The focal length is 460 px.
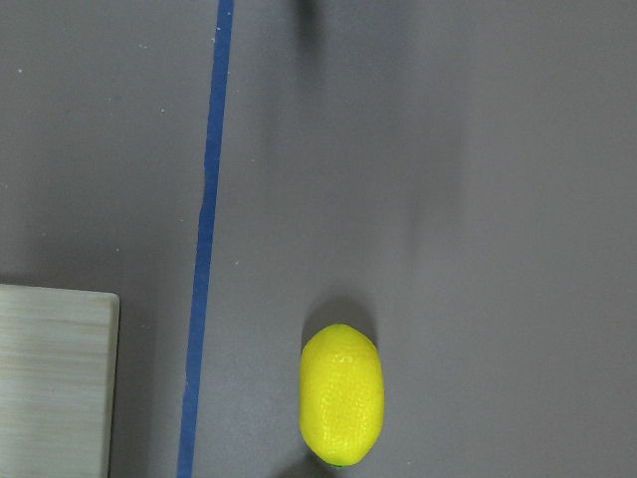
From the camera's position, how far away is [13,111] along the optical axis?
291mm

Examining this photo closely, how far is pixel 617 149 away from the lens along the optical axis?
0.322m

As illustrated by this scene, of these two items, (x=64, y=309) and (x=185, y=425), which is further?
(x=185, y=425)

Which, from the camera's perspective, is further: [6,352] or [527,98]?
[527,98]

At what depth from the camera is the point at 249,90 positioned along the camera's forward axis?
30.1cm

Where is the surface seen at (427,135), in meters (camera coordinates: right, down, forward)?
(0.073, -0.069, 0.311)

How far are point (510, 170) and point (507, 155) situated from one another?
0.010 m

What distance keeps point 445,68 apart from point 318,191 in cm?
11.9

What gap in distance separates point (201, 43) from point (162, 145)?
71 mm

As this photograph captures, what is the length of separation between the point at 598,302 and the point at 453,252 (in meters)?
0.113

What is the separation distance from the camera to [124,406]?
30.5cm

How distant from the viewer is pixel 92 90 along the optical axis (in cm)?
29.4

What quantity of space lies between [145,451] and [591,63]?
1.321 ft

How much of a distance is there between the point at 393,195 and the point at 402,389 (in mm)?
134

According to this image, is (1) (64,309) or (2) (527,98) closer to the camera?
(1) (64,309)

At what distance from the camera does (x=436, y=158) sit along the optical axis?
31.2 centimetres

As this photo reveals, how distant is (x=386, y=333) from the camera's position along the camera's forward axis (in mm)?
315

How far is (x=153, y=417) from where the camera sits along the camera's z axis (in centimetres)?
30.6

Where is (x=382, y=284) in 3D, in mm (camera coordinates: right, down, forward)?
(43, 32, 314)

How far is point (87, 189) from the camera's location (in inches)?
11.67

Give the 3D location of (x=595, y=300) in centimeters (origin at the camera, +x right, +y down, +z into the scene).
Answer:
(19.6, 4.5, 32.6)
